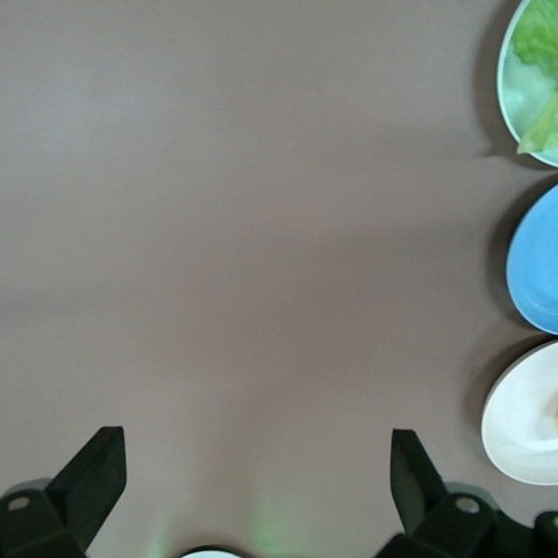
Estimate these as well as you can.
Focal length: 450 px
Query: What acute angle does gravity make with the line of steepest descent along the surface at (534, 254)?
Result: 81°
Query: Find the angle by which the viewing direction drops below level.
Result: 70°
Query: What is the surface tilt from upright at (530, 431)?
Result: 89°
